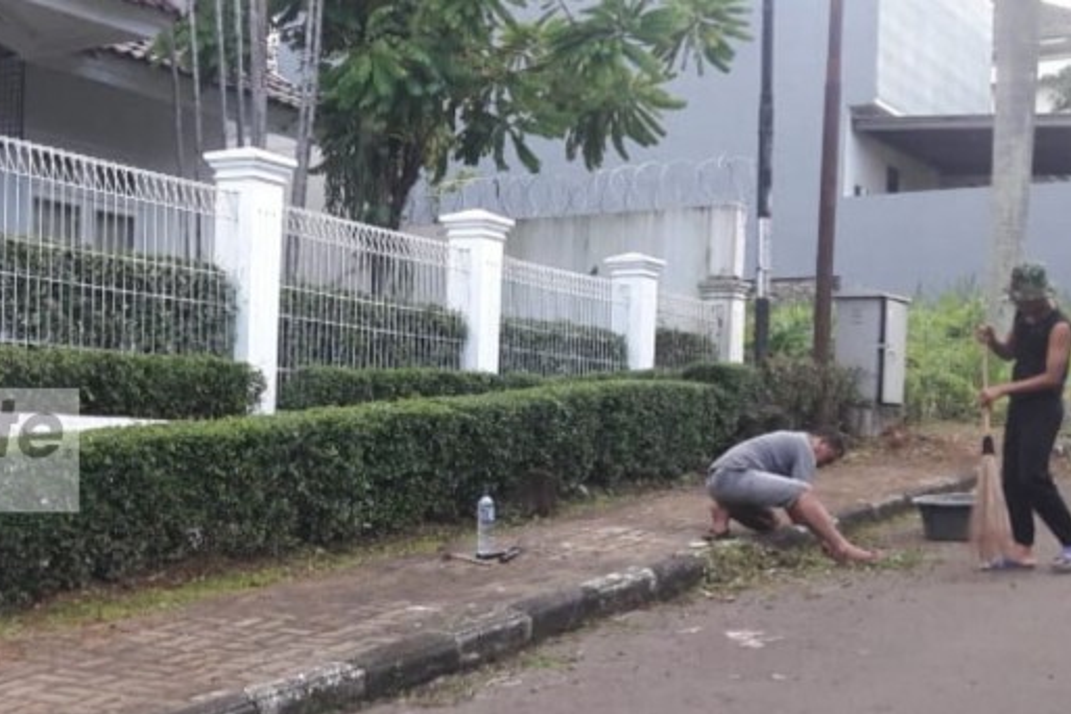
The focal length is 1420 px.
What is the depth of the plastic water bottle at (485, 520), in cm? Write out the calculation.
Edge pixels: (487, 491), (486, 557)
Real size ≈ 39.2 cm
Apparent size = sqrt((487 - 486)^2 + (557 - 491)^2) = 66 px
Depth = focal length * real size / apparent size = 1420 * 39.2 / 66 = 843.4 cm
